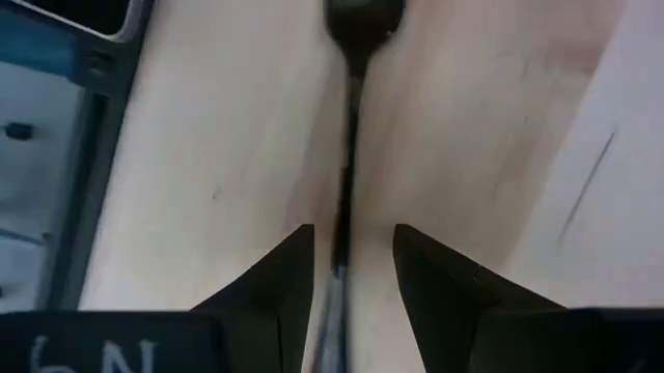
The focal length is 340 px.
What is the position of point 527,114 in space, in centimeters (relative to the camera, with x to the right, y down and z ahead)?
(5.7, -2.1, 9.7)

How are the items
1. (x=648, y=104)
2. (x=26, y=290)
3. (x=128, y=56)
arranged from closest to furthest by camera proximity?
(x=648, y=104), (x=128, y=56), (x=26, y=290)

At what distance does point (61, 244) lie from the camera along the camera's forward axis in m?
0.13

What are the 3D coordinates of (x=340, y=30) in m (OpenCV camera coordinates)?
(0.003, -0.048, 0.104)

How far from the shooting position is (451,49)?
0.325 ft

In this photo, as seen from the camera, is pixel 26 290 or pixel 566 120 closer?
pixel 566 120

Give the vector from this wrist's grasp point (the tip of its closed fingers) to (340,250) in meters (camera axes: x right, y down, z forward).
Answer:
(-0.007, 0.002, 0.002)

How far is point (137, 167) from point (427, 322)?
0.11 metres

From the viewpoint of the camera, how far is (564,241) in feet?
0.32

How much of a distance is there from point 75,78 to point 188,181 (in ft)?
0.17

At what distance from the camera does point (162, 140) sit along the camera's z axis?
11.9 cm

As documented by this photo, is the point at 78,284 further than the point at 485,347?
Yes

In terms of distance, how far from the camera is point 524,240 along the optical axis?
0.10 meters

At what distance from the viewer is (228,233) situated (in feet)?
0.39

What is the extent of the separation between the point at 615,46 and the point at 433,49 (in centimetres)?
4.8

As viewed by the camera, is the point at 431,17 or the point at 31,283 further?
the point at 31,283

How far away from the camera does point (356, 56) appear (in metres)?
0.10

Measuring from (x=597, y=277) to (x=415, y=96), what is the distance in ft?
0.25

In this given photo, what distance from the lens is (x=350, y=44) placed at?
0.341 ft

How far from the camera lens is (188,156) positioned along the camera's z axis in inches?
4.62

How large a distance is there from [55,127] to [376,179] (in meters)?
0.12

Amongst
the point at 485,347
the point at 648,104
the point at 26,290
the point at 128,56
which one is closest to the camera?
the point at 485,347

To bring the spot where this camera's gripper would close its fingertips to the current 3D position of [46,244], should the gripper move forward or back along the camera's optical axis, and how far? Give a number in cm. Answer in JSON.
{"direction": "forward", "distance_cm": 2.2}

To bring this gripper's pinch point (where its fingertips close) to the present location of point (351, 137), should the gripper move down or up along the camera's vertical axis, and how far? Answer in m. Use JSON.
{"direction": "up", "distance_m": 0.034}

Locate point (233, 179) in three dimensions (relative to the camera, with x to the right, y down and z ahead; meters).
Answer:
(-0.033, -0.002, 0.115)

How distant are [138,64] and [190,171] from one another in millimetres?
42

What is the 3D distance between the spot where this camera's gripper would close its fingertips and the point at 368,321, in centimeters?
2.6
